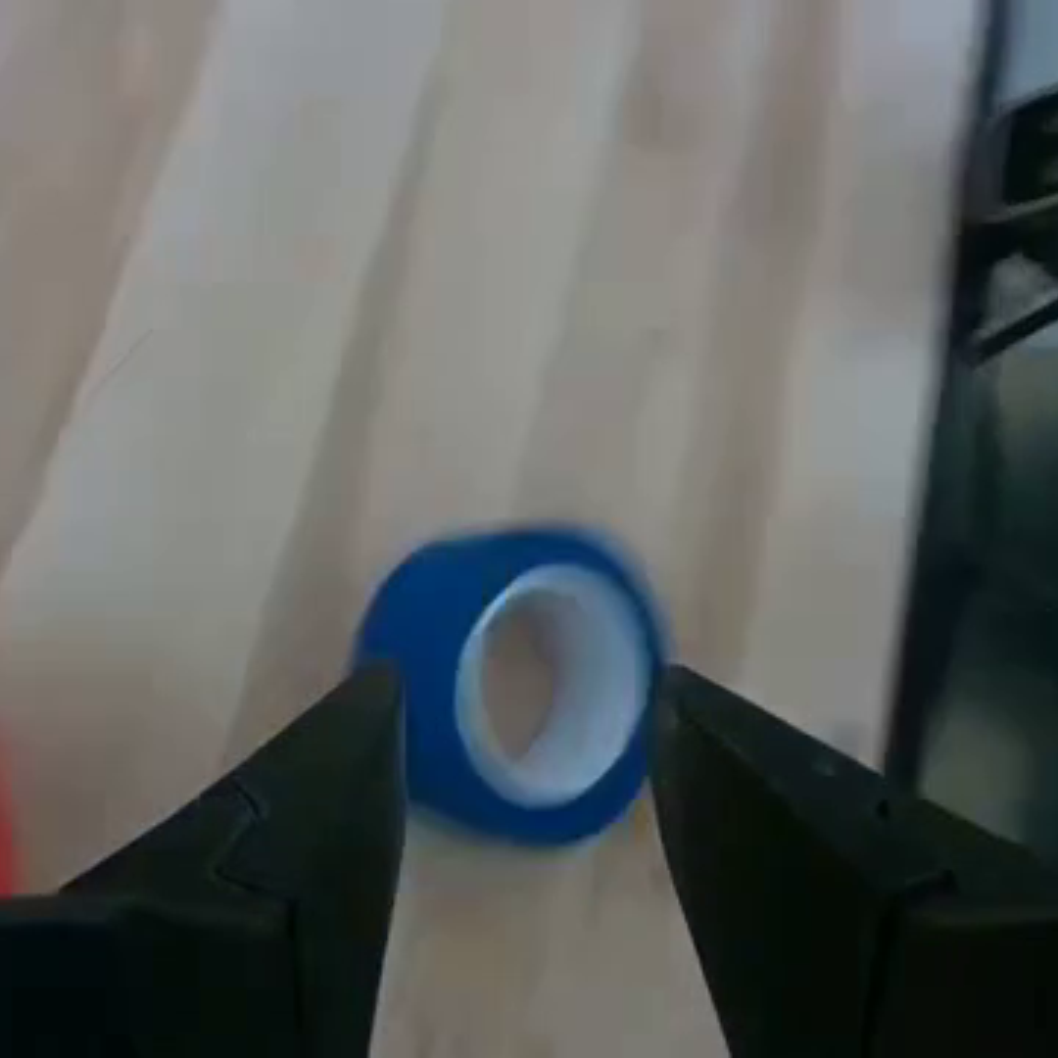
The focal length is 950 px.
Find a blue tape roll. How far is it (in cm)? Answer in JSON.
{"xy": [548, 794], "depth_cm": 19.9}
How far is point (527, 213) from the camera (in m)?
0.222
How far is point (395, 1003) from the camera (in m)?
0.190
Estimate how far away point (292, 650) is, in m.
0.183
